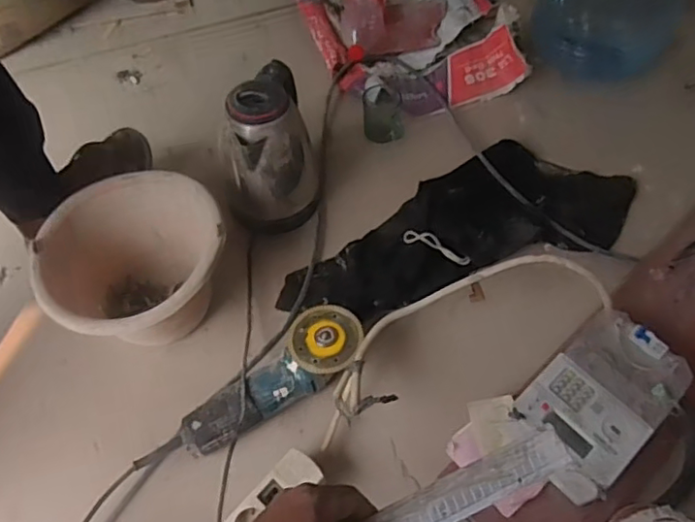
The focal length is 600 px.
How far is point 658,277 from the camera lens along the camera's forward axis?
895 millimetres

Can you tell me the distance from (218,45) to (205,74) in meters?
0.089

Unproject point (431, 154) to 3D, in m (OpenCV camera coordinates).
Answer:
(0.149, -0.188, 1.067)

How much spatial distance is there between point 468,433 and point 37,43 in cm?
116.9

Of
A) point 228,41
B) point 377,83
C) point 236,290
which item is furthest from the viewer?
point 228,41

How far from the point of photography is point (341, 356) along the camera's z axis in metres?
0.800

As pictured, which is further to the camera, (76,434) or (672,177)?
(672,177)

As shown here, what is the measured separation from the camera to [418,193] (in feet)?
3.347

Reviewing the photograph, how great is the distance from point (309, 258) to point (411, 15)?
2.019 ft

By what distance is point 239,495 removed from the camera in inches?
29.94

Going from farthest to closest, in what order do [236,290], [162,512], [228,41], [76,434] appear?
[228,41] → [236,290] → [76,434] → [162,512]

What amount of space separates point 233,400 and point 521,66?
796 mm

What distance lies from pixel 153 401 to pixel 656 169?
0.902 metres

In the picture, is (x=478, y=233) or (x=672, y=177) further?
(x=672, y=177)

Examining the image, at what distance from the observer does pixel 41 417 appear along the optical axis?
83.2 centimetres

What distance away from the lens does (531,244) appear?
37.11 inches

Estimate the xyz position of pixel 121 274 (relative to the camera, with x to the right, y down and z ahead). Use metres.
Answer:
(-0.343, 0.020, 0.916)

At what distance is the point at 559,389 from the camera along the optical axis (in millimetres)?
714

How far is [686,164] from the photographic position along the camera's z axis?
3.393ft

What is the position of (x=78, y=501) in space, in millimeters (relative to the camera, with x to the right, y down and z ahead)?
(-352, 313, 788)

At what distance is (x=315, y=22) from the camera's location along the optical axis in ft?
4.021

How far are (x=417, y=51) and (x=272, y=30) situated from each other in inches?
12.26
